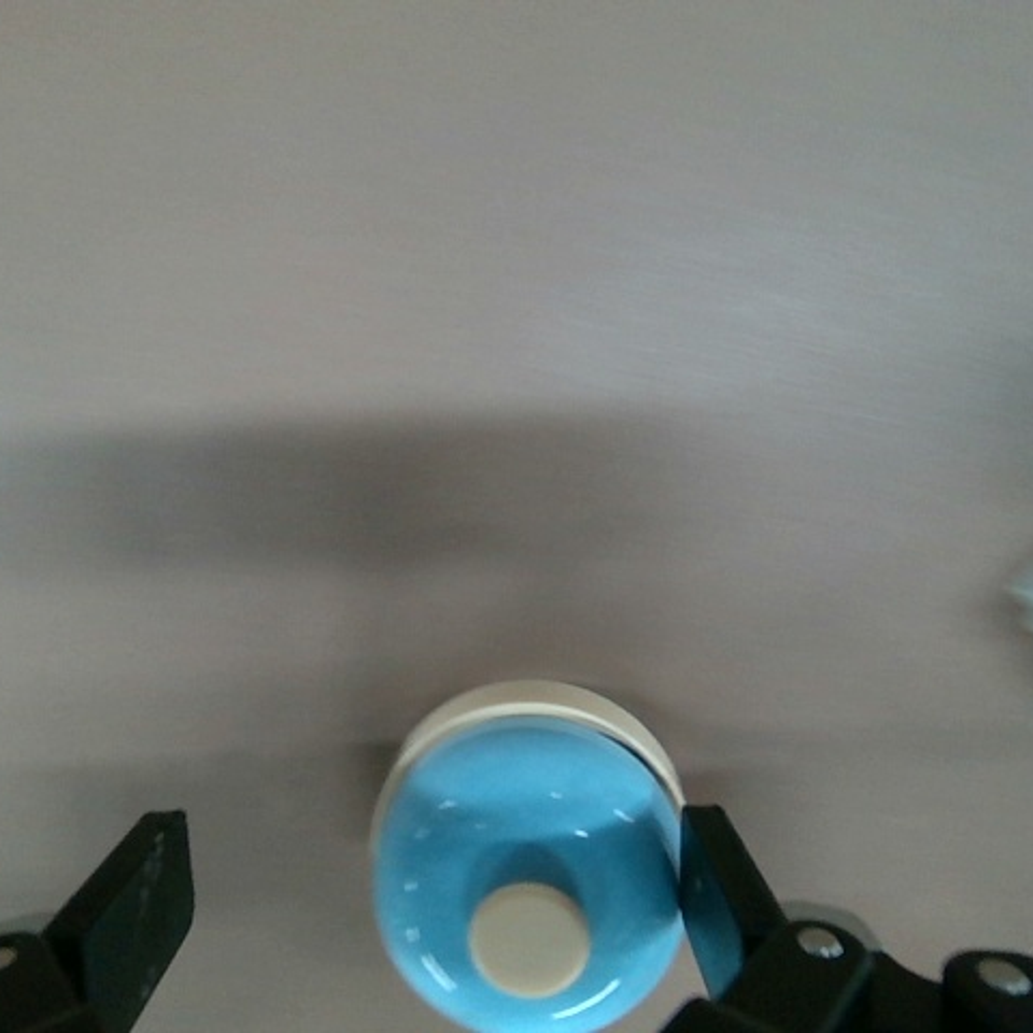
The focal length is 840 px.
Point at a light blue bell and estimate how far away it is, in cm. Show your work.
Position in the image: (528, 892)
Edge pixels: (375, 857), (676, 857)
Apparent size = 676 − 375 = 301 px
Real size ≈ 5.2 cm
Distance from the camera = focal length × real size / apparent size = 840 × 5.2 / 301 = 14.5 cm
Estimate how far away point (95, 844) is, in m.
0.179
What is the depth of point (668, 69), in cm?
15.1
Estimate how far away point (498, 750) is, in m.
0.141
